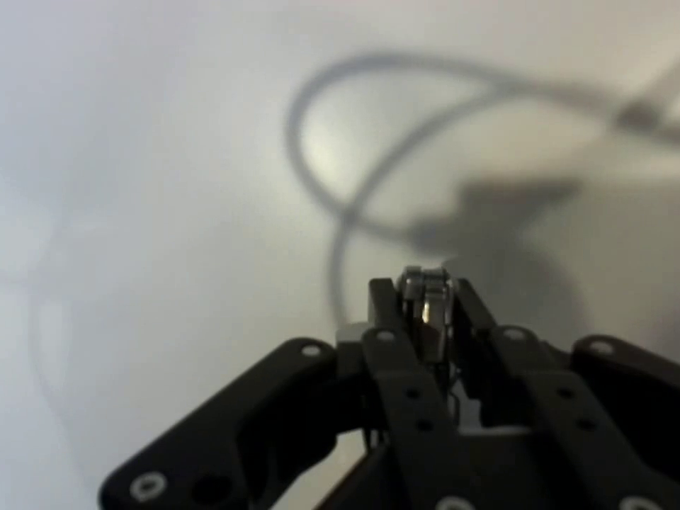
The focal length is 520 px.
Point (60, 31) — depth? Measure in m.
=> 0.23 meters
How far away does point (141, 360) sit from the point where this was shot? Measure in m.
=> 0.24 meters
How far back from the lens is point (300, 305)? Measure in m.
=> 0.23 meters
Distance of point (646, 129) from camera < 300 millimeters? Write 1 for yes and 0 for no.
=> 1
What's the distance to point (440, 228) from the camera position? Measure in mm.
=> 210 millimeters
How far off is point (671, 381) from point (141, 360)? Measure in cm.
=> 21 centimeters
